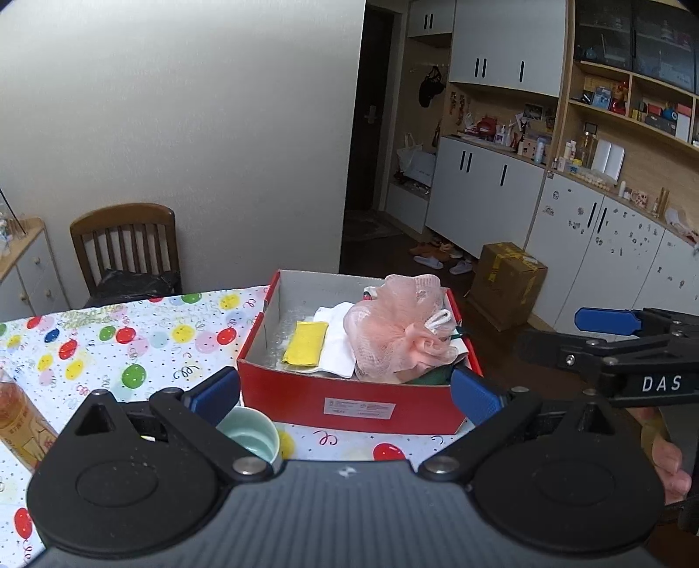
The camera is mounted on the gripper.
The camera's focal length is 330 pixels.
Which has more distance from the camera: the red cardboard box near [357, 405] or the brown carton near [506, 284]?
The brown carton
Need to know if the balloon-print tablecloth near [109, 345] is further from the camera than pixel [501, 185]. Yes or no?
No
Does the pale green cup near [251, 433] or the wooden chair near [126, 249] sit farther from the camera?
The wooden chair
how far the balloon-print tablecloth near [109, 345] from the pale green cup near [251, 433]
32.7 cm
Report the depth value at pixel [129, 250].
105.2 cm
What's the distance to the yellow cloth near [306, 350] from the camera position?
38.1 cm
